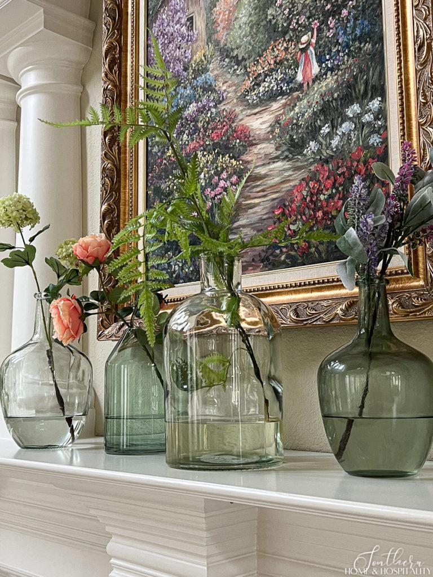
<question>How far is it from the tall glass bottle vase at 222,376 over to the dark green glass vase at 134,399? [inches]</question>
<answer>9.1 in</answer>
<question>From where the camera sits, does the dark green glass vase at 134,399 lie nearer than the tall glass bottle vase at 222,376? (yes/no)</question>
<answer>No</answer>
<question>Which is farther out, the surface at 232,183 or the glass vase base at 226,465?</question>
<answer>The surface at 232,183</answer>
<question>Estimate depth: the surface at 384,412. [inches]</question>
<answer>44.0 in</answer>
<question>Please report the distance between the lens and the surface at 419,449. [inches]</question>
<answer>44.1 in</answer>
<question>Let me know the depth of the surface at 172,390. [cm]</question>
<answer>125.2 cm</answer>
